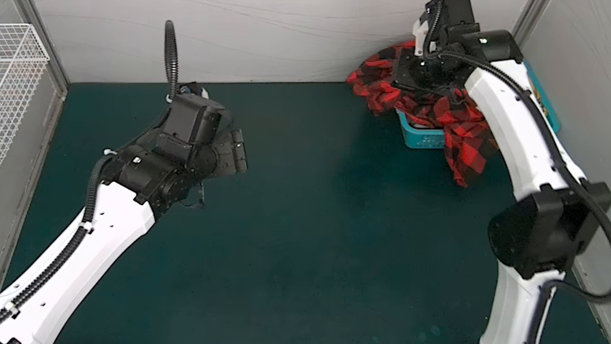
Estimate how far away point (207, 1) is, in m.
1.092
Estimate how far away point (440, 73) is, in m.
0.669
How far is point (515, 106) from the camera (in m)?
0.571
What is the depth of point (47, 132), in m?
1.198
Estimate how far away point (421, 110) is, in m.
1.044
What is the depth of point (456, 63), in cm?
62.1
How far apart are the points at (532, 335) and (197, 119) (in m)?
0.526
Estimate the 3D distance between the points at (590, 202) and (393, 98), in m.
0.406
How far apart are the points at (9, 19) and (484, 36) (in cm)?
98.0
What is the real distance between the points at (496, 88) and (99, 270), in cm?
51.9
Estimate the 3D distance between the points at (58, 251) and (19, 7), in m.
0.801
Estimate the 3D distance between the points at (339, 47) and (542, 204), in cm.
79.1
